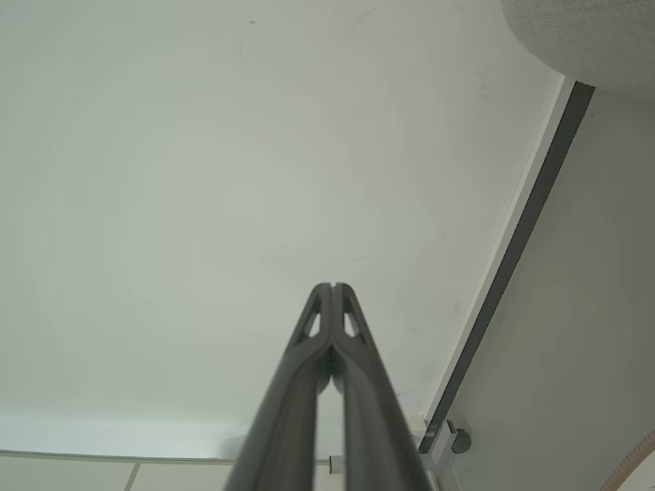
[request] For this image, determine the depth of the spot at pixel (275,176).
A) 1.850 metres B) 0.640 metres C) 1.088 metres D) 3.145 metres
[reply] B)
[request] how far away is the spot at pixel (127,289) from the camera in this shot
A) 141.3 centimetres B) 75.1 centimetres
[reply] B)
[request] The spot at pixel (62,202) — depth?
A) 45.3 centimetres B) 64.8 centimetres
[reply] B)
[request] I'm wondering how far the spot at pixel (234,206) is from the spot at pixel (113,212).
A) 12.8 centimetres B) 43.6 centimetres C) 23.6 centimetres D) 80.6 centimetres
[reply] C)
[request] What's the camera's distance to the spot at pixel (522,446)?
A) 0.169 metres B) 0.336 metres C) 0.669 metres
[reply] C)
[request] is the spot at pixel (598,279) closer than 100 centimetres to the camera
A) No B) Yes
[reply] B)
